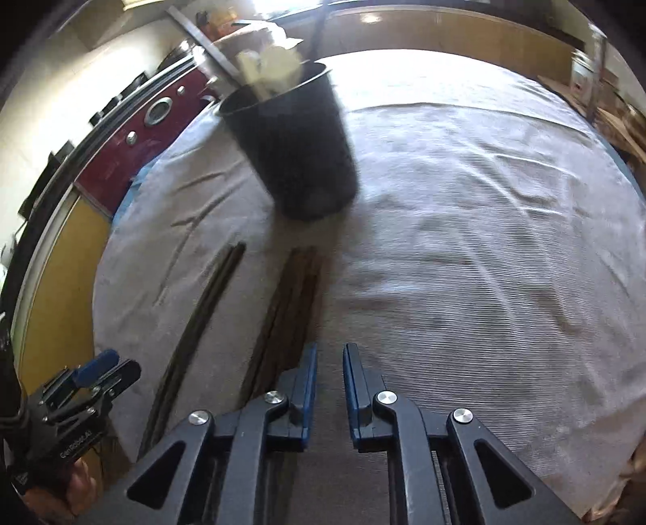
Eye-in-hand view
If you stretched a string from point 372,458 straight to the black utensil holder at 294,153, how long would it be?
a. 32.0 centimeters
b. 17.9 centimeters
b
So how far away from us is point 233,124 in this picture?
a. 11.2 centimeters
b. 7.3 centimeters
a
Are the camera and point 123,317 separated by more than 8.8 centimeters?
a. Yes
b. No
a
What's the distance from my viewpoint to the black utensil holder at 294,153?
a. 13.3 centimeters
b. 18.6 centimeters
a
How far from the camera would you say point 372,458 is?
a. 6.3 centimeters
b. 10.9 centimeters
b
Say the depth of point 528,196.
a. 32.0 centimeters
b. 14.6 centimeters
b
